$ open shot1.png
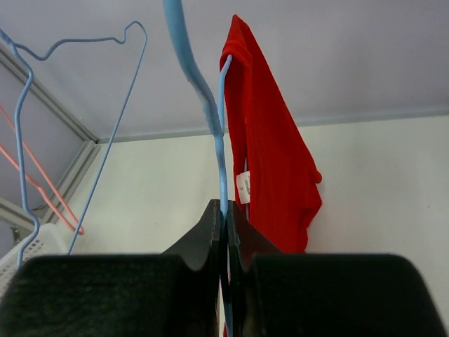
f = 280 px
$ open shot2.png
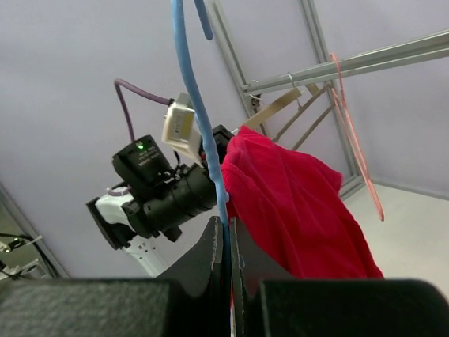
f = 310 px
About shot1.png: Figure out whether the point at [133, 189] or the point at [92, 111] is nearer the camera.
point at [133, 189]
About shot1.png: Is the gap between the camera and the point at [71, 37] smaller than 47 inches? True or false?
true
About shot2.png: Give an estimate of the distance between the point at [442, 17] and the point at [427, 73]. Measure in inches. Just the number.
5.2
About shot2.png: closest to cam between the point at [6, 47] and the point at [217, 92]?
point at [6, 47]
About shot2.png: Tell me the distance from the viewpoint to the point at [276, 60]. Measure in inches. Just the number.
38.1
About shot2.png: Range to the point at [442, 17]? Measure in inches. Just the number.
26.9
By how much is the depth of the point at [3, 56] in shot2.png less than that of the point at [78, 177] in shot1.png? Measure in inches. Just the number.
5.3
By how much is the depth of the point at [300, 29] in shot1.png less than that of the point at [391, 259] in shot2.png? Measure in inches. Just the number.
9.2
